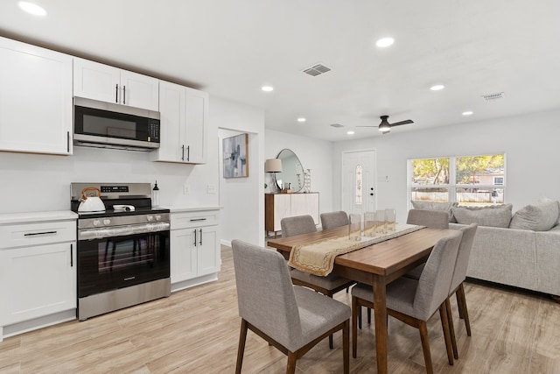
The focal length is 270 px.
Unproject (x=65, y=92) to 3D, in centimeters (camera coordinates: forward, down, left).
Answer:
(250, -88, 199)

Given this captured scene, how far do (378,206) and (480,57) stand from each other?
4.71m

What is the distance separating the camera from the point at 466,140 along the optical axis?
5645 millimetres

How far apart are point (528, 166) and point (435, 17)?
450 centimetres

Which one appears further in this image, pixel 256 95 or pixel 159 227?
pixel 256 95

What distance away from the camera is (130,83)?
287cm

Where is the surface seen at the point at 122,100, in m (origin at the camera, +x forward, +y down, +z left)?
(2.81, -0.91, 1.65)

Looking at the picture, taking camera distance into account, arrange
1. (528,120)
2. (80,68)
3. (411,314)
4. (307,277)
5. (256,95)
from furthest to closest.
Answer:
1. (528,120)
2. (256,95)
3. (80,68)
4. (307,277)
5. (411,314)

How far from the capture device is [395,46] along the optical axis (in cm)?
251

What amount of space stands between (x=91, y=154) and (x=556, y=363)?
4.35 metres

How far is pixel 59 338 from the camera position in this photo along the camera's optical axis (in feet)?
7.05

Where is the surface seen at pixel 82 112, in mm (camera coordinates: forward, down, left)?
(2561, -708, 1879)

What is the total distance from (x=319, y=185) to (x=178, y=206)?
4701 mm

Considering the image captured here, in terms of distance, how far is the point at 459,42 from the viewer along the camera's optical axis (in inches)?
95.7

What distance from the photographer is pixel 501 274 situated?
3.04 meters

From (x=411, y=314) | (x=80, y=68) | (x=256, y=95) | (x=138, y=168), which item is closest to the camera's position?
(x=411, y=314)

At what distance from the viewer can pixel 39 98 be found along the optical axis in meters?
2.38

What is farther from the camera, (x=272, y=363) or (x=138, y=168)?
(x=138, y=168)

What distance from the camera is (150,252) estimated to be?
2807 mm

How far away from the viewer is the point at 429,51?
259cm

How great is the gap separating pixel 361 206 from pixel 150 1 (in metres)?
6.46

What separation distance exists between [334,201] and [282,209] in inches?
106

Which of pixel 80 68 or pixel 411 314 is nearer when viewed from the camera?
pixel 411 314
